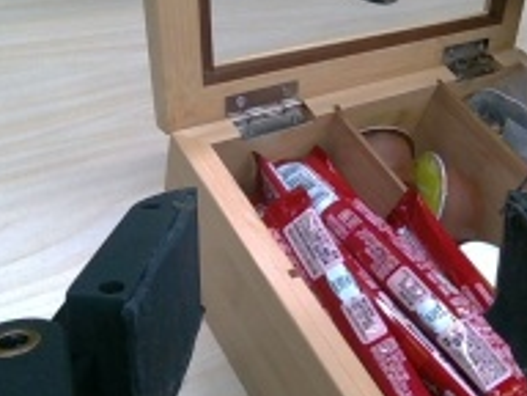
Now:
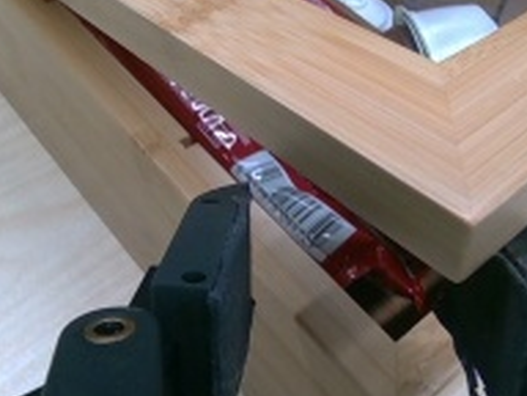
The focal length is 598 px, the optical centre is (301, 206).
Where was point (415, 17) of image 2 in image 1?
out of view
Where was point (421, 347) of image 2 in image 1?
out of view
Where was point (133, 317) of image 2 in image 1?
on the gripper
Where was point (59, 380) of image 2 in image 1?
on the gripper
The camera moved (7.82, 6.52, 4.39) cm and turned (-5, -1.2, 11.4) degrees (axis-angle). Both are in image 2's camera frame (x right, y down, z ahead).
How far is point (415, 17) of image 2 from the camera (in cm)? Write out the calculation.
Match in image 1: out of view, so can't triangulate
Depth by eye ≈ 20.7 cm
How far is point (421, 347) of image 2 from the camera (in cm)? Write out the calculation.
Match in image 1: out of view, so can't triangulate
Depth by eye ≈ 11.8 cm
